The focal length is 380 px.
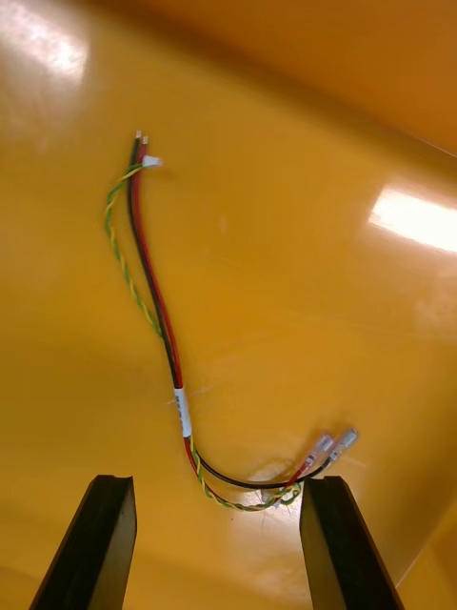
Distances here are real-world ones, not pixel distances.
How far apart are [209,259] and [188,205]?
2.3cm

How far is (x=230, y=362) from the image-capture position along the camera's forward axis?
16.3 cm

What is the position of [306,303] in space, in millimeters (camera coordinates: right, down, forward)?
(36, 0, 156)

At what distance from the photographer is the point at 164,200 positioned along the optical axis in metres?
0.146

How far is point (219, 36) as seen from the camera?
5.12 inches

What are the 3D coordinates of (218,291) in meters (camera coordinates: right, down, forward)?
(-0.001, -0.006, 0.155)

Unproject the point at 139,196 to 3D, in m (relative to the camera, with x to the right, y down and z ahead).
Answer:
(-0.031, -0.042, 0.146)

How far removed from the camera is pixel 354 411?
0.554ft

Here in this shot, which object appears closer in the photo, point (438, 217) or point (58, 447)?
point (438, 217)

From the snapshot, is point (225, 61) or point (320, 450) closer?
point (225, 61)

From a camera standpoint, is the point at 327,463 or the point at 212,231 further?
the point at 327,463

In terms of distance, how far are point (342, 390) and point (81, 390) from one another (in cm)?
11.6

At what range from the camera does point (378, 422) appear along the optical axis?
0.558ft

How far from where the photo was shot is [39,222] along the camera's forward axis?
149 mm

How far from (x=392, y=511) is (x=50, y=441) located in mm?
169

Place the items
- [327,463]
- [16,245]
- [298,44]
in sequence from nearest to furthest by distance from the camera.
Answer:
[298,44]
[16,245]
[327,463]

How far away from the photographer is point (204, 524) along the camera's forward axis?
0.612 feet

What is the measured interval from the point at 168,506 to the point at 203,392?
0.214 ft

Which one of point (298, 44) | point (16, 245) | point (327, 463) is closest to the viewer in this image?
point (298, 44)

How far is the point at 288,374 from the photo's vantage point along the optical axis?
0.539 ft

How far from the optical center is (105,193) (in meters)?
0.146

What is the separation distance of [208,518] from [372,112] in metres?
0.193

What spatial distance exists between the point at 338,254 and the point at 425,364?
6.3cm
